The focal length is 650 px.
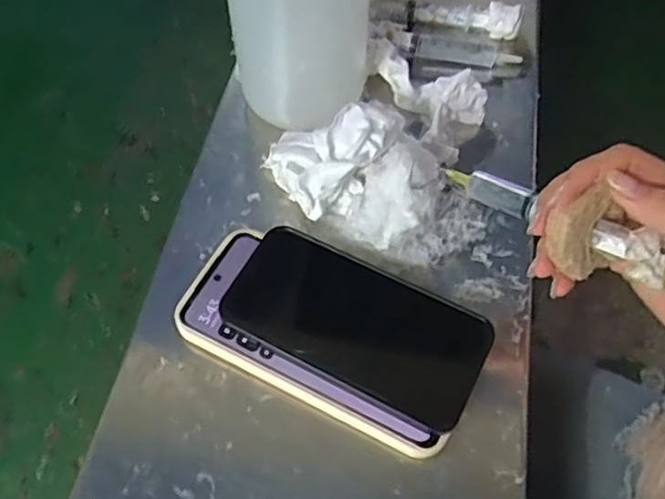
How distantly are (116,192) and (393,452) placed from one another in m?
0.283

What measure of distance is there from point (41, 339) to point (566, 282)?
1.075 feet

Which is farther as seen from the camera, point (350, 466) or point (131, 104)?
point (131, 104)

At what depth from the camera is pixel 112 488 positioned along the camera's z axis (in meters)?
0.348

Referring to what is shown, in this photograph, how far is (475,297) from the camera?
411mm

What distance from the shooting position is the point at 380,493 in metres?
0.348

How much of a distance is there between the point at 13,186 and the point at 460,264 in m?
0.336

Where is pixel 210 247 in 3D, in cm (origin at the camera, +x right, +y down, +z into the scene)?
(-8.0, -0.1, 42.8)

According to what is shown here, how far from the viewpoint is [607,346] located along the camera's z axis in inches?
44.63

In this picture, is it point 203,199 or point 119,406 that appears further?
point 203,199

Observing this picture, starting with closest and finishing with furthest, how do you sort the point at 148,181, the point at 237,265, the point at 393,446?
the point at 393,446 → the point at 237,265 → the point at 148,181

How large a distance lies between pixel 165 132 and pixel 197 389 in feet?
0.761

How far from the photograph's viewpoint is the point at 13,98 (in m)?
0.544

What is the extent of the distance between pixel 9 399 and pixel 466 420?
0.278 meters

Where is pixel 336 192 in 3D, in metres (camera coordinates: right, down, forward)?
(0.002, -0.036, 0.407)

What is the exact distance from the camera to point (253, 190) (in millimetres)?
449

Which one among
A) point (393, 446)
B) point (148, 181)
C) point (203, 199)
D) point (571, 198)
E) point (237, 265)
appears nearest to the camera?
point (571, 198)

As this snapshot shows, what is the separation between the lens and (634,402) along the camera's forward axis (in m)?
0.492

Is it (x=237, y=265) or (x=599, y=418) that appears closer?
(x=237, y=265)

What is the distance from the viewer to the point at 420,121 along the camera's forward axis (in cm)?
50.1

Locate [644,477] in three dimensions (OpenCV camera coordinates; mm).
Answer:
(214, 157, 455)

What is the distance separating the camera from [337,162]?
397 millimetres

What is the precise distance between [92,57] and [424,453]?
1.424 ft
